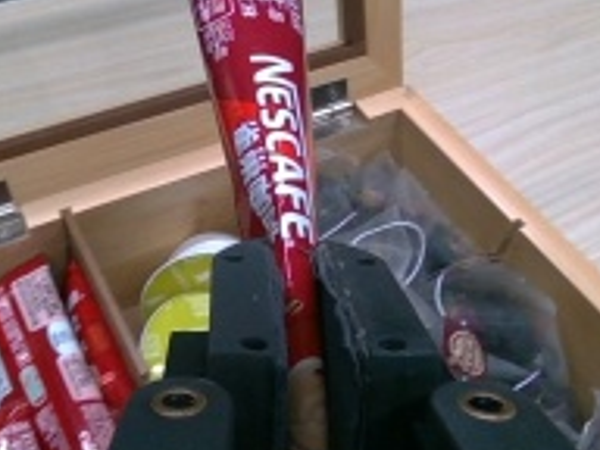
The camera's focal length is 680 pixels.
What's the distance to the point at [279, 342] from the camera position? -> 8.1 centimeters
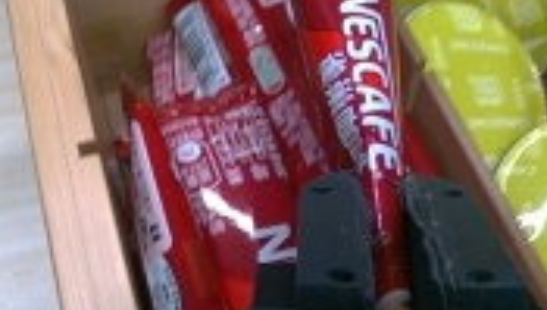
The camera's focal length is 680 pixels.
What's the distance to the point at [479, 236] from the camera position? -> 8.6 centimeters
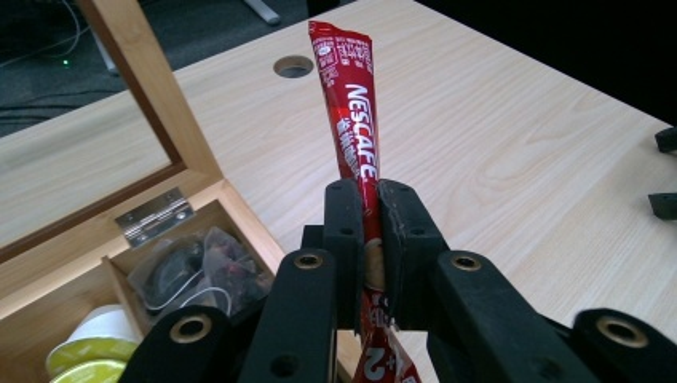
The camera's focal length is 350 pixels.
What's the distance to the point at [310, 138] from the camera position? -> 35.5 centimeters
